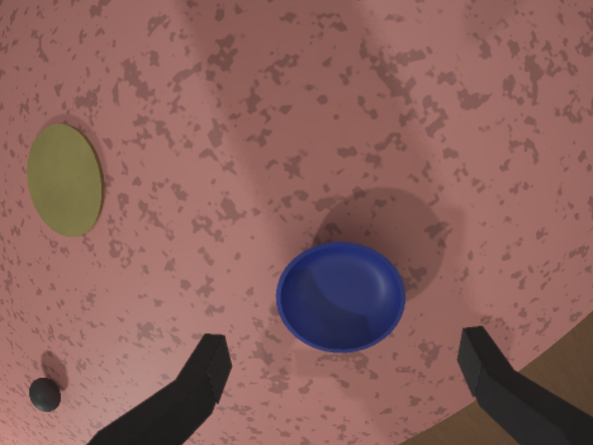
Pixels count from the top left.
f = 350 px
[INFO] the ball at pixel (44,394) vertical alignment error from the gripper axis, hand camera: Down by 0.160 m.
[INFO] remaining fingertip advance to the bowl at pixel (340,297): 0.082 m.
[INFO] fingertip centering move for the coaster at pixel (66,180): Left by 0.203 m, up by 0.060 m.
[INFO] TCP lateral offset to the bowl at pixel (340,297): Left by 0.001 m.
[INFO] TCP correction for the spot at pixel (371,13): Right by 0.017 m, up by 0.154 m.
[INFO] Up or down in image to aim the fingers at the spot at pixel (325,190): Up.
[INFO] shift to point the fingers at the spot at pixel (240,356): Left by 0.077 m, down by 0.079 m.
